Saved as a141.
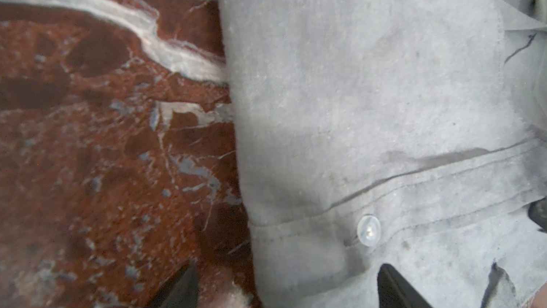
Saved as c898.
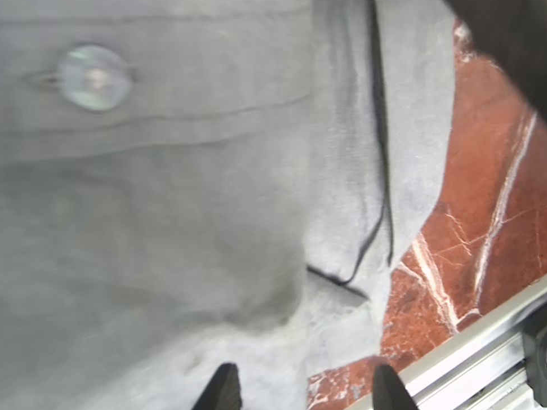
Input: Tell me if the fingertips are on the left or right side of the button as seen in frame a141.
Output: left
